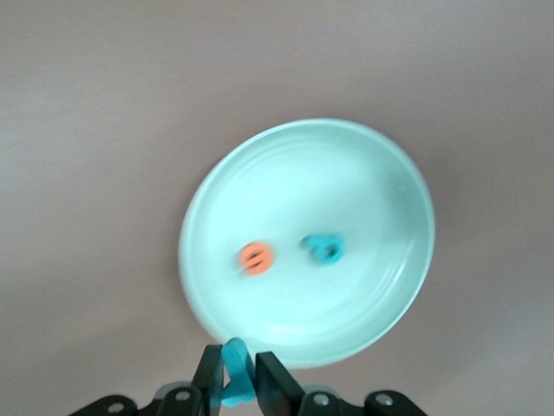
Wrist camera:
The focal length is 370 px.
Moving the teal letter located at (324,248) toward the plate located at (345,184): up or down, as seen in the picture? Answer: up
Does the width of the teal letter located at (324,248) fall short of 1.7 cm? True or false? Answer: False
